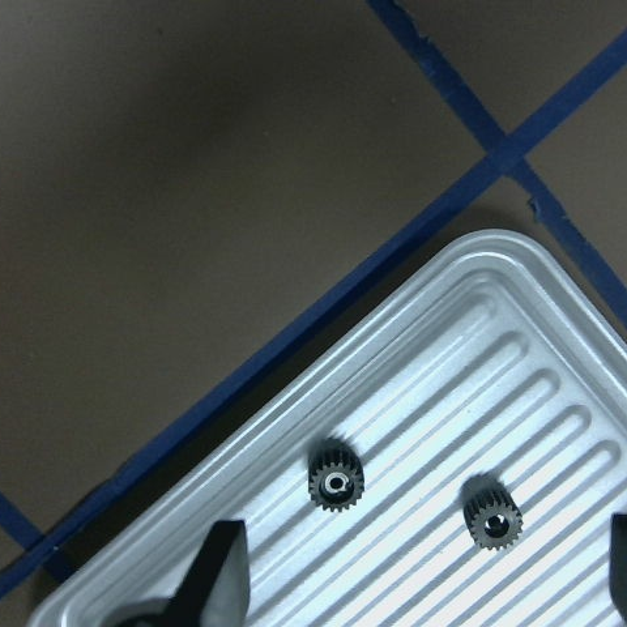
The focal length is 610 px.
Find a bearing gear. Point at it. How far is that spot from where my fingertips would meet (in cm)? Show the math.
Where the fingertips would meet: at (424, 532), depth ≈ 16.0 cm
Bearing gear: at (335, 469), depth ≈ 23.2 cm
Ahead = object depth − fingertip depth = 23.2 − 16.0 = 7.2 cm
Right of the fingertips ≈ -2.9 cm
Down from the fingertips ≈ 0.2 cm
Total distance = √(ahead² + right² + down²) = √(7.2² + (-2.9)² + 0.2²) = 7.8 cm
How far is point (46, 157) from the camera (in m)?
0.22
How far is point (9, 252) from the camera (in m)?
0.23
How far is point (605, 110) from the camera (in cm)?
23.2
